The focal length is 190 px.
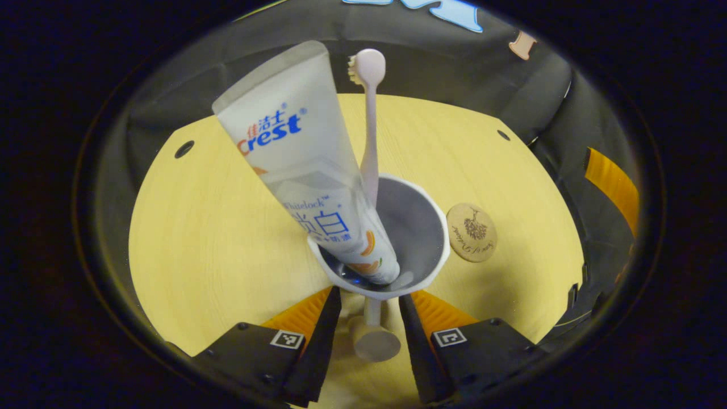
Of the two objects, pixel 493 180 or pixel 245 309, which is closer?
pixel 245 309

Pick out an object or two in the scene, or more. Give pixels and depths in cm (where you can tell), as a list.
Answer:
- toothbrush [369,113]
- toothpaste tube [301,159]
- round wooden coaster [471,233]
- white cup [421,236]
- pale wooden desktop [216,238]: 15.8 cm

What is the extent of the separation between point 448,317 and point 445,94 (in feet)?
2.10

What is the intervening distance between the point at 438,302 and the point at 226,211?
0.24 metres

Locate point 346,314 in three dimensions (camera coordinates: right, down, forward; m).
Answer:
(-0.019, 0.115, 0.148)

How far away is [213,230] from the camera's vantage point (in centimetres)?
16.2

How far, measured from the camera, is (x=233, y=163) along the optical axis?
0.711 ft

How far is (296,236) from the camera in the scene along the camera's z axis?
17.9 centimetres

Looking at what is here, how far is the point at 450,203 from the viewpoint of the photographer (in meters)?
0.23

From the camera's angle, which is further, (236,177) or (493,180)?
(493,180)

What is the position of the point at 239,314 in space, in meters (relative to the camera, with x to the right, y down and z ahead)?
(-0.130, 0.124, 0.123)

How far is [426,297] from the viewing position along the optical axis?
0.11 m

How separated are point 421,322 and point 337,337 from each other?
10.6 cm

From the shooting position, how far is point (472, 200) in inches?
9.52

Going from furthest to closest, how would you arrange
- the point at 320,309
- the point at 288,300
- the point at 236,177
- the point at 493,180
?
the point at 493,180, the point at 236,177, the point at 288,300, the point at 320,309

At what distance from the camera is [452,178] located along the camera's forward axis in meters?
0.26

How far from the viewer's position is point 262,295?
0.461 feet

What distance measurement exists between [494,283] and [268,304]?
0.909 feet
